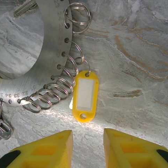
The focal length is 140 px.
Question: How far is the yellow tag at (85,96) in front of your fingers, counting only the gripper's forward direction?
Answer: To be level with the yellow tag at (85,96), the gripper must still advance 4 cm.

